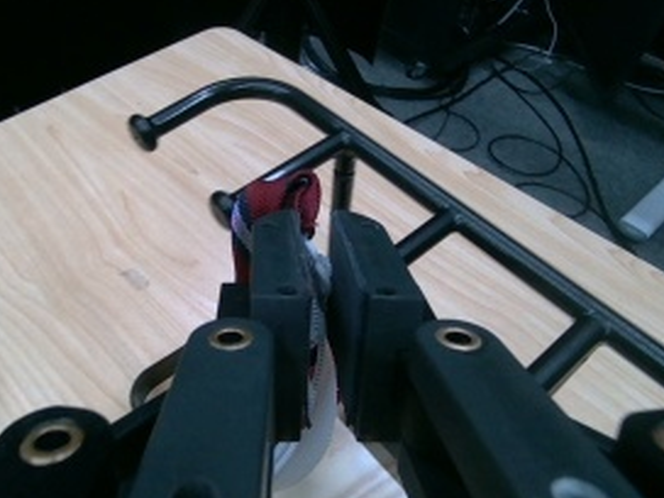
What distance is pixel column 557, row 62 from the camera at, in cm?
roughly 178.1 cm
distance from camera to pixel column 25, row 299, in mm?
roughly 333 mm
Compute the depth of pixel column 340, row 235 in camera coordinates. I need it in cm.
roughly 10.1 cm
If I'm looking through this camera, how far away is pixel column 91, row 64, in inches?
roughly 40.2 in
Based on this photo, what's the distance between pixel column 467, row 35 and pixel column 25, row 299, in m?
roughly 1.561 m
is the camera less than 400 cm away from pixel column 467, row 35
yes
